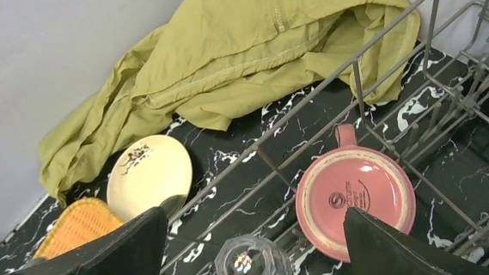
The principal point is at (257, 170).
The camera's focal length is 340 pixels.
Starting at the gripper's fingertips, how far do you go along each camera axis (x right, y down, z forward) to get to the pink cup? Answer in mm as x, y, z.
(73, -15, 100)
